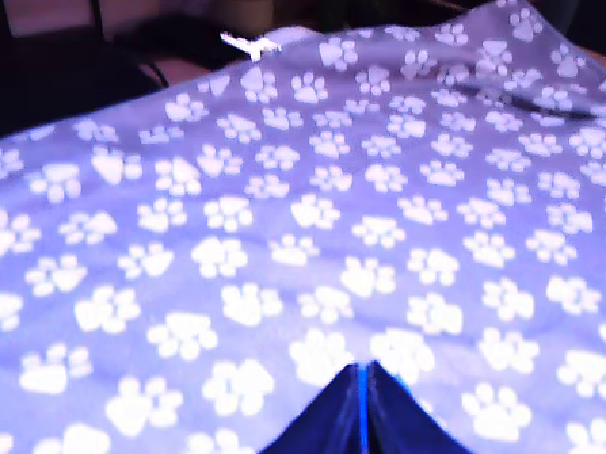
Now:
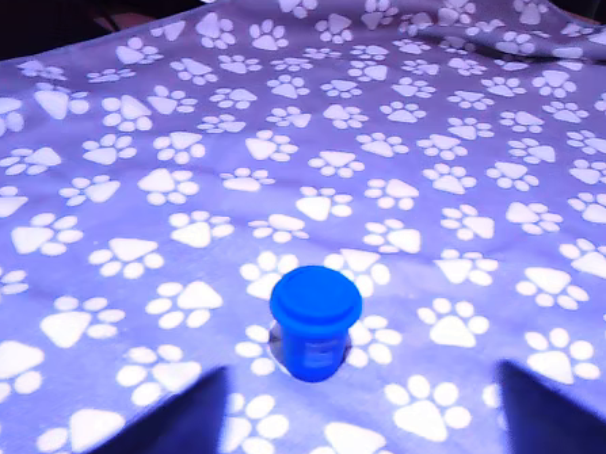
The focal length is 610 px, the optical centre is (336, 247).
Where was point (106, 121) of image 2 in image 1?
[158, 185]
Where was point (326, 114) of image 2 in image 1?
[367, 176]
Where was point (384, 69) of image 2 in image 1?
[422, 125]
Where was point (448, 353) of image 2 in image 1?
[492, 447]
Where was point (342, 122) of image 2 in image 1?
[383, 185]
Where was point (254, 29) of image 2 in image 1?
[295, 81]
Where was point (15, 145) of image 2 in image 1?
[73, 211]
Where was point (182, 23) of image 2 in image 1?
[227, 78]
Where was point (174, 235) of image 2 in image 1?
[226, 311]
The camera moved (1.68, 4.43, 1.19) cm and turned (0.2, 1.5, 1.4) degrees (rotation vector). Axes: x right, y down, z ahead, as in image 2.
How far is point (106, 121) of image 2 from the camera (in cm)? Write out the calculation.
In image 1: (158, 185)
Lens distortion: small
Without the rotation = (158, 185) rotated by (-0.2, -1.5, -1.4) degrees = (139, 191)
Shift in y = 191 - 121 = 70 px
Pixels from centre = 191 - 247 = -56 px
Depth = (focal length * move down - pixels from centre * move ahead) / shift = (610 * 4.43 - (-56) * 1.19) / 70 = (2702.3 - (-66.64)) / 70 = 2768.94 / 70 = 39.6 cm
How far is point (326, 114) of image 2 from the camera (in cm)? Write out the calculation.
In image 1: (367, 176)
Lens distortion: small
Without the rotation = (367, 176) rotated by (-0.2, -1.5, -1.4) degrees = (349, 178)
Shift in y = 178 - 114 = 64 px
Pixels from centre = 178 - 247 = -69 px
Depth = (focal length * move down - pixels from centre * move ahead) / shift = (610 * 4.43 - (-69) * 1.19) / 64 = (2702.3 - (-82.11)) / 64 = 2784.41 / 64 = 43.5 cm
